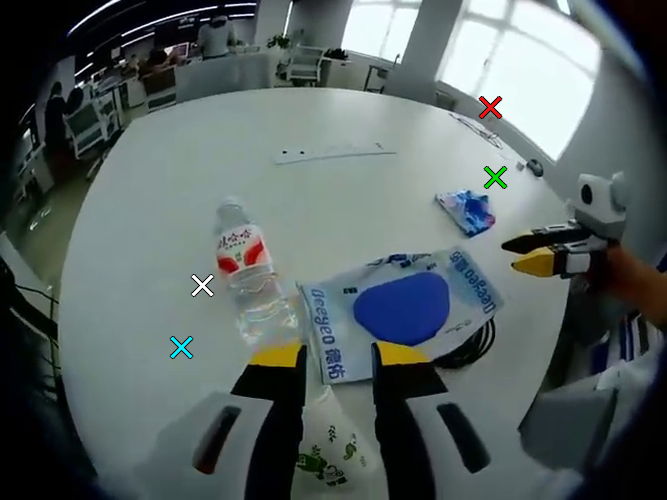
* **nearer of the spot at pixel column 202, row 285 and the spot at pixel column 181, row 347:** spot at pixel column 181, row 347
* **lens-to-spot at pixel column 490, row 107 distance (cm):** 160.1
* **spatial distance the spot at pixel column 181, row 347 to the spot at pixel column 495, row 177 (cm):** 89.9
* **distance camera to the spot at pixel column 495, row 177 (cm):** 59.9
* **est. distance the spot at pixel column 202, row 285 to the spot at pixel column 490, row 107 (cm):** 277.6
